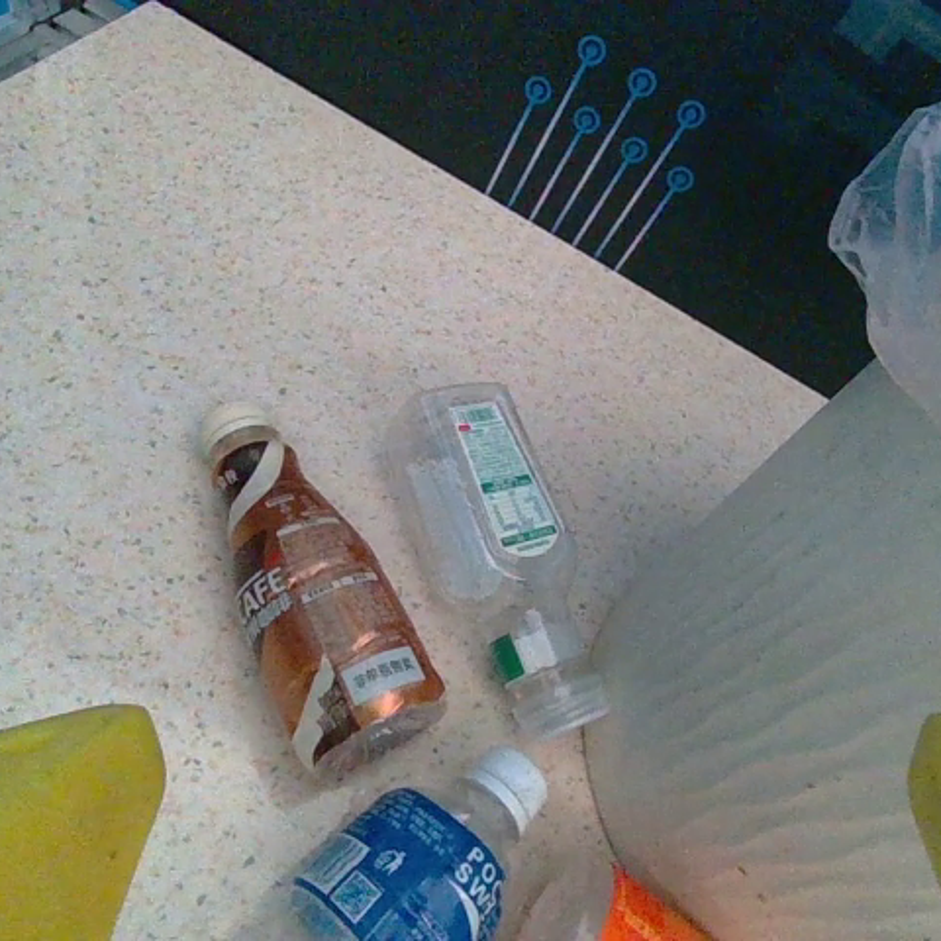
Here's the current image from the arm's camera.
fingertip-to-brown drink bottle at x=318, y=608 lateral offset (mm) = 79 left
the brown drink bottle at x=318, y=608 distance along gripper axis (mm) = 156
